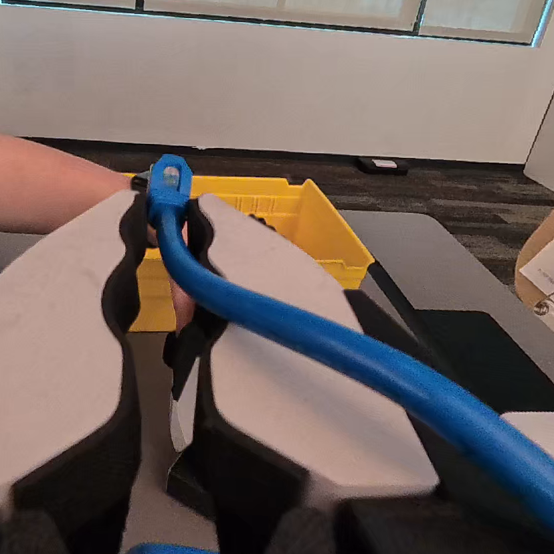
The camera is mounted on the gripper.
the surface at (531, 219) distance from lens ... 3.05 m
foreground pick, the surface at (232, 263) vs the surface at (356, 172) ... the surface at (232, 263)
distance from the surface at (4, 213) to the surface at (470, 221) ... 2.75 m
